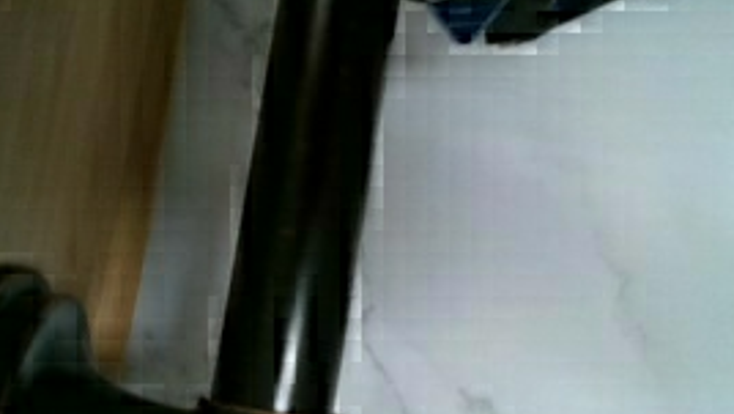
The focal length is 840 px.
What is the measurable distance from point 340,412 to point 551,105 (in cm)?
10.1

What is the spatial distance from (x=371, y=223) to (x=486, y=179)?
0.110 ft

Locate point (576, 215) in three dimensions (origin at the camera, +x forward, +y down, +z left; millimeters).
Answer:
(233, 2, -57)

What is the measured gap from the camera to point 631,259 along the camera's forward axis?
0.761 feet

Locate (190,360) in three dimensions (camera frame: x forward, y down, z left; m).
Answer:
(0.219, 0.040, 0.046)

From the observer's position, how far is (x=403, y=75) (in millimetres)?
236

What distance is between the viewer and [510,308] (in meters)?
0.227

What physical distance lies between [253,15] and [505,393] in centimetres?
12.3

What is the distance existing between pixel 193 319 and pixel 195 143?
48 millimetres

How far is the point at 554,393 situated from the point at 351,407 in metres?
0.054

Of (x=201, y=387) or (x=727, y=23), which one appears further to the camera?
(x=727, y=23)

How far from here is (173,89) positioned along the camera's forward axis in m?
0.230

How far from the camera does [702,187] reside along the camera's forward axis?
0.236m

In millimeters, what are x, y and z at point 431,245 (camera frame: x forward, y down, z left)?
(229, 10, -17)

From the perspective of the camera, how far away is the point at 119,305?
0.204 metres

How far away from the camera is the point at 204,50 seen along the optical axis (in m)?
0.232

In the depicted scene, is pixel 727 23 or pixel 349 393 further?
pixel 727 23

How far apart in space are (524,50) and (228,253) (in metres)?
0.099

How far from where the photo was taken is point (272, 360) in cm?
12.6

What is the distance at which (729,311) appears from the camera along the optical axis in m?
0.232
